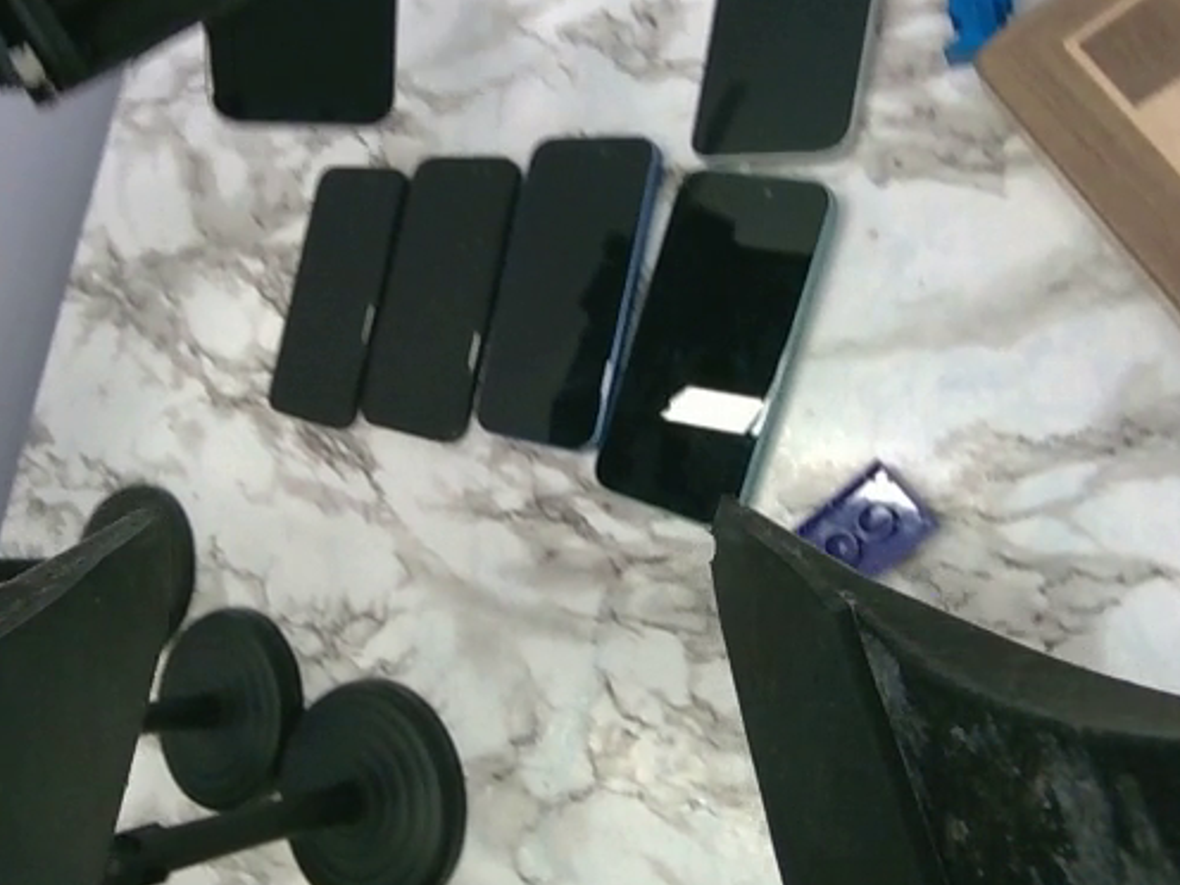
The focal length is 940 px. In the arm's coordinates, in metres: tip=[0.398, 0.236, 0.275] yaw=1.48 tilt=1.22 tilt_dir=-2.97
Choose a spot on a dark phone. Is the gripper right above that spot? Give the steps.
Dark phone: pixel (788, 44)
Spot straight below the gripper: (860, 597)
Offset right in the picture ≈ 0.002 m
Offset up in the picture ≈ 0.228 m
Picture right, in the arm's axes = (cos(yaw), sin(yaw)) = (cos(1.48), sin(1.48)) = (0.091, 0.996)
Picture up, in the arm's axes = (-sin(yaw), cos(yaw)) = (-0.996, 0.091)
Move = offset right · picture right + offset up · picture up = 0.002 · (0.091, 0.996) + 0.228 · (-0.996, 0.091) = (-0.227, 0.023) m
Target = tip + move = (0.398, 0.236) + (-0.227, 0.023) = (0.171, 0.259) m
Distance to move = √((-0.227)² + 0.023²) = 0.228 m
Lined up (within 0.02 m)? 0.228 ≥ 0.02, so no
